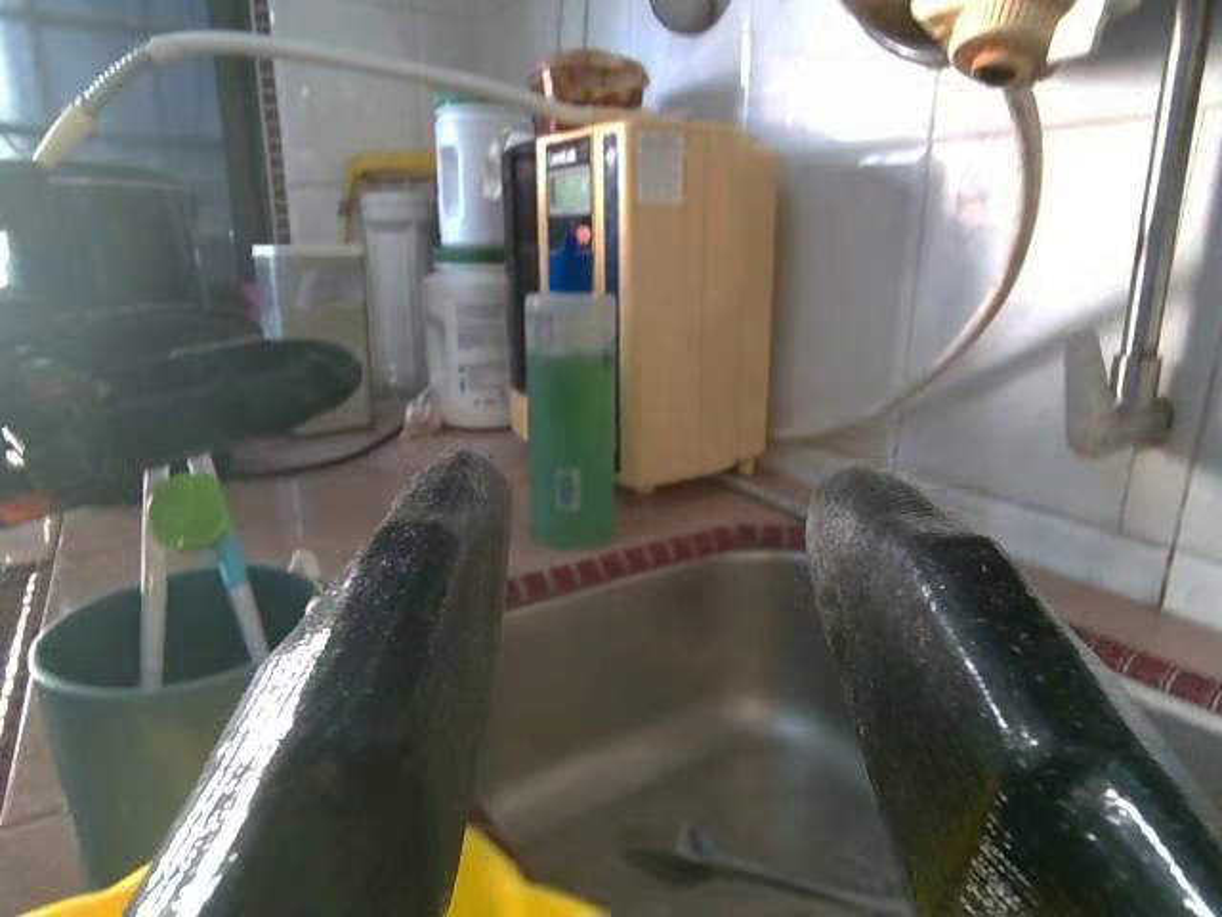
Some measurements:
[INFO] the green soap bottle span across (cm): 5.9
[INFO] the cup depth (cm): 20.1
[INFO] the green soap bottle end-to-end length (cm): 20.5
